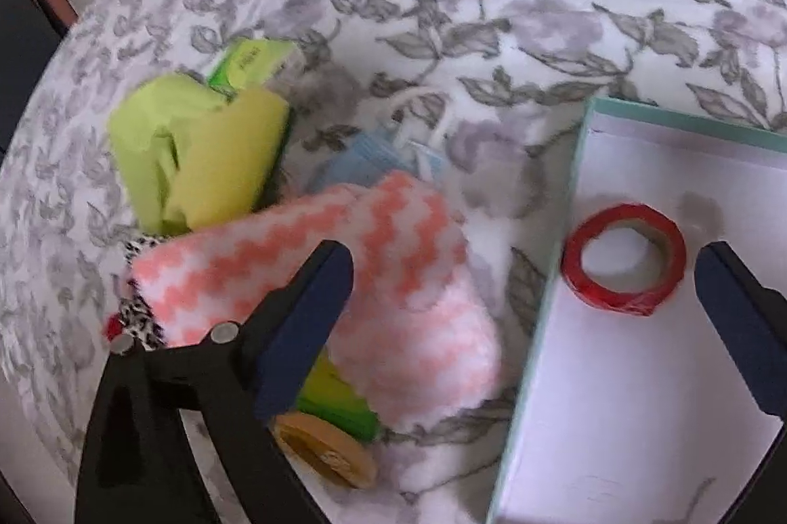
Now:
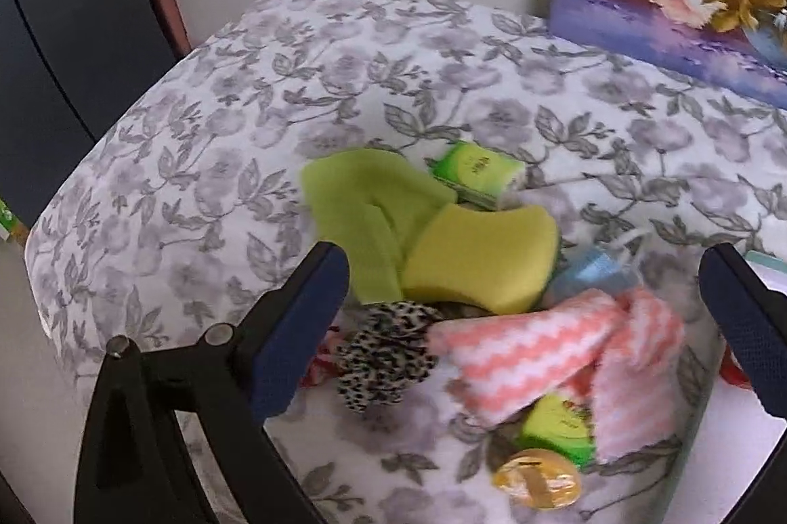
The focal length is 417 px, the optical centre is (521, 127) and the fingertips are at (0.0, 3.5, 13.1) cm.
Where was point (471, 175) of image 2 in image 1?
[238, 73]
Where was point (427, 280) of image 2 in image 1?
[175, 206]
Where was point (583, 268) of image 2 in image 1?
[344, 157]
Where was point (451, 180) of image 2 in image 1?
[222, 85]
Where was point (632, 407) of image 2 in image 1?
[415, 353]
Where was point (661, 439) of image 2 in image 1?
[486, 395]
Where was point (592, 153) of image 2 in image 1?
[391, 13]
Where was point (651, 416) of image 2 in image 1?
[455, 364]
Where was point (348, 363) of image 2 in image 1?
[123, 316]
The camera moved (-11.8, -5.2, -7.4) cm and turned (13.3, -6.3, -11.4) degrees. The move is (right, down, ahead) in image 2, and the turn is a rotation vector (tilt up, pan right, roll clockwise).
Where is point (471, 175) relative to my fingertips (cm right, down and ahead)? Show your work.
In image 1: (238, 73)
Lens distortion: too large to triangulate
Depth ≈ 32.9 cm
Right of the camera = (x − centre x) × depth / focal length = (471 − 521) × 32.9 / 417 = -3.9 cm
Down from the camera = (y − centre y) × depth / focal length = (175 − 127) × 32.9 / 417 = 3.8 cm
Offset = (right, down, depth) − fingertips = (-3.9, 3.8, 32.9) − (0.0, 3.5, 13.1) = (-3.9, 0.3, 19.8) cm
Between the fingers? no
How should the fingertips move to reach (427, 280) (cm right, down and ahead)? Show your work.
In image 1: (175, 206)
Lens distortion: too large to triangulate
Depth ≈ 25.0 cm
Right of the camera ≈ -6.1 cm
Down from the camera ≈ 9.8 cm
Offset = (right, down, depth) − fingertips = (-6.1, 9.8, 25.0) − (0.0, 3.5, 13.1) = (-6.1, 6.3, 11.9) cm
Between the fingers? no
